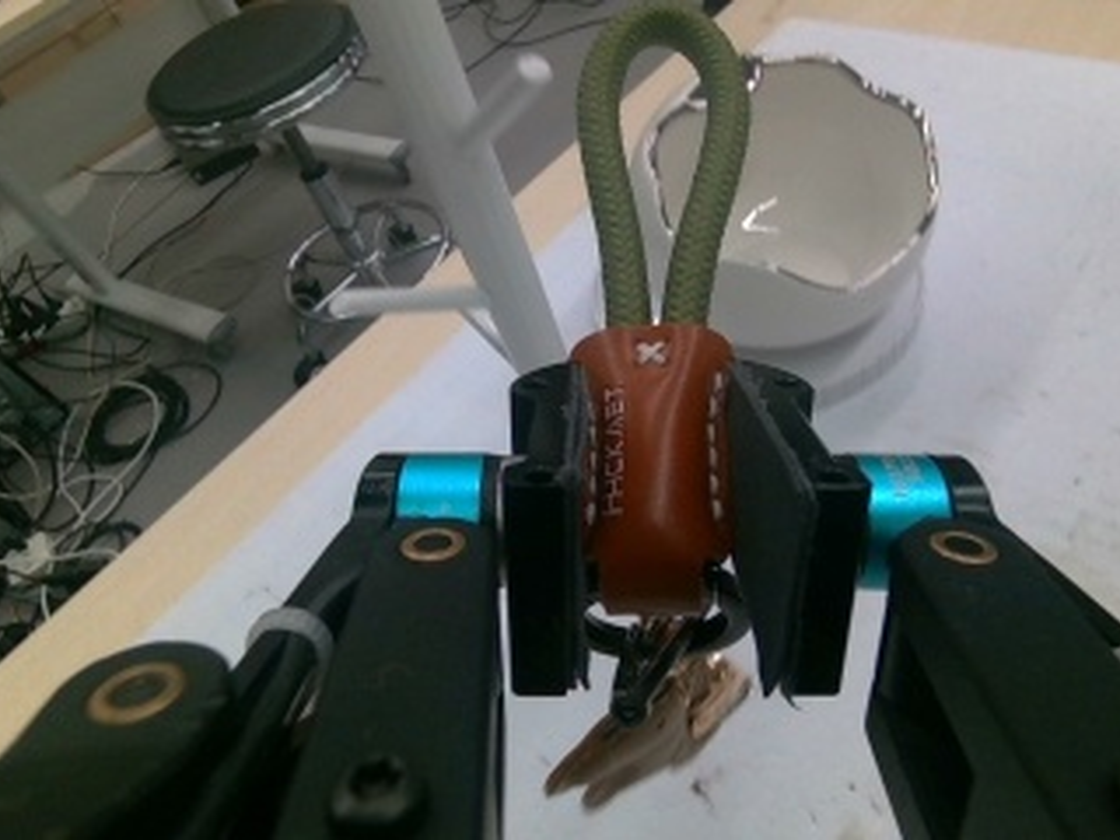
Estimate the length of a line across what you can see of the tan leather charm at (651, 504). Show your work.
Actual size ≈ 3.8 cm
Edges: (651, 327), (651, 614)
Size in pixels = 614 − 327 = 287 px
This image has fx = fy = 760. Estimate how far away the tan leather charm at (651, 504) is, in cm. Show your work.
Depth = focal length × actual size ÷ size in pixels = 760 × 3.8 ÷ 287 = 10.1 cm
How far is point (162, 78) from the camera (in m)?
1.058
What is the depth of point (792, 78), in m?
0.342
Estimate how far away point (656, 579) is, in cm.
9.2
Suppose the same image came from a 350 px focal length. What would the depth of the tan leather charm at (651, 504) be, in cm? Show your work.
Depth = focal length × actual size ÷ size in pixels = 350 × 3.8 ÷ 287 = 4.6 cm
